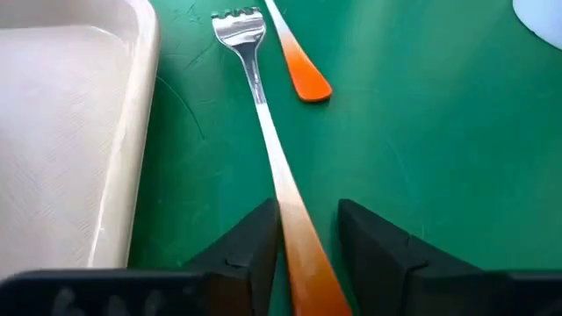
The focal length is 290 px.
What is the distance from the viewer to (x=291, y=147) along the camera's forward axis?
0.131m

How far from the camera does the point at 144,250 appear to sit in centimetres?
10.5

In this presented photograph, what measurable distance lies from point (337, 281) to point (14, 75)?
0.186 meters

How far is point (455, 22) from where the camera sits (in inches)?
7.14

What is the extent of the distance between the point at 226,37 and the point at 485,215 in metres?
0.155

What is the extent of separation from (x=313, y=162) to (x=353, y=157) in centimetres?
1.9

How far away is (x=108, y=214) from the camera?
0.084 meters

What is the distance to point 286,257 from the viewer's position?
10.3 cm

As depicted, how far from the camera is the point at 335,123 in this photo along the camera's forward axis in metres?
0.138

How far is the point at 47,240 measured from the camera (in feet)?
0.335

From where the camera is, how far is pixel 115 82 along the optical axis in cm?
14.5

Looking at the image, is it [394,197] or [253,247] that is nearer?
[253,247]

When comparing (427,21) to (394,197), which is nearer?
(394,197)

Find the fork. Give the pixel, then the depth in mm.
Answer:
(264, 105), 143 mm

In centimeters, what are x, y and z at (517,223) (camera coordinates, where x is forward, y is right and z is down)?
(11.2, 9.3, 2.5)

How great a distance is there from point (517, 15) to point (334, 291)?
0.214 m

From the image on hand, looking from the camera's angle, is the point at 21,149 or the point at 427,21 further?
the point at 427,21

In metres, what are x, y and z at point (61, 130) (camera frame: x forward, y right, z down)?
(0.129, -0.102, -0.014)
